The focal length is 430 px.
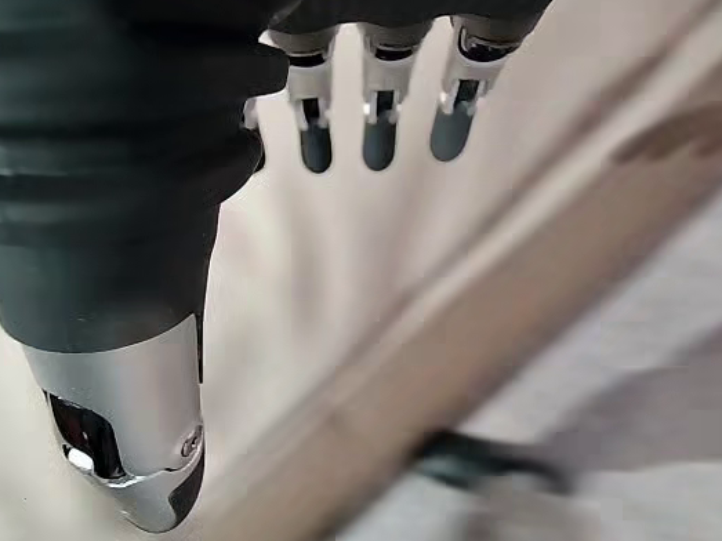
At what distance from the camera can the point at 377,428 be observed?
0.408 m

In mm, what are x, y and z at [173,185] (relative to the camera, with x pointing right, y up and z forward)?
(-23, 11, 52)

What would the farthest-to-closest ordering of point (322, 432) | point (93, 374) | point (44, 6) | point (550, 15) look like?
point (322, 432) > point (550, 15) > point (93, 374) > point (44, 6)

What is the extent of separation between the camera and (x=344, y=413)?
406 mm

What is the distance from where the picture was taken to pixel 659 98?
41.0cm

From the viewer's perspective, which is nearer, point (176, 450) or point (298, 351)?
point (176, 450)

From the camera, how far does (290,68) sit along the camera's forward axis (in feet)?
0.393

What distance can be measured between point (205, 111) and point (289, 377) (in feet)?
0.944

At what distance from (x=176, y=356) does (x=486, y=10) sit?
0.101 metres

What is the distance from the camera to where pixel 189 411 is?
0.235 ft

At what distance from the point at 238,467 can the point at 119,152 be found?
370 mm

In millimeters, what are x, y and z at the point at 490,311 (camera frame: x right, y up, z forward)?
(116, -37, 409)

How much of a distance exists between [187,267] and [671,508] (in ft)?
2.227

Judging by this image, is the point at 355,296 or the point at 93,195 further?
the point at 355,296

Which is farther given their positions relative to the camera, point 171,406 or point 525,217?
point 525,217

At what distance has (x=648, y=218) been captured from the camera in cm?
41.8

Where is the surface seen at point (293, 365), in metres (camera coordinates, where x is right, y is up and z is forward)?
(-0.050, -0.070, 0.316)

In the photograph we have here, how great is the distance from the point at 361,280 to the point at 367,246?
26 mm

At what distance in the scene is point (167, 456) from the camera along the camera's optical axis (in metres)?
0.071

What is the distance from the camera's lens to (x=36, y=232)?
46 mm

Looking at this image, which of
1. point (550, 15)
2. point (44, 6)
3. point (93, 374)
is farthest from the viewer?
point (550, 15)

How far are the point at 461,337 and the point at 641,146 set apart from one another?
22.8 cm

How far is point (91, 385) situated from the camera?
0.058m
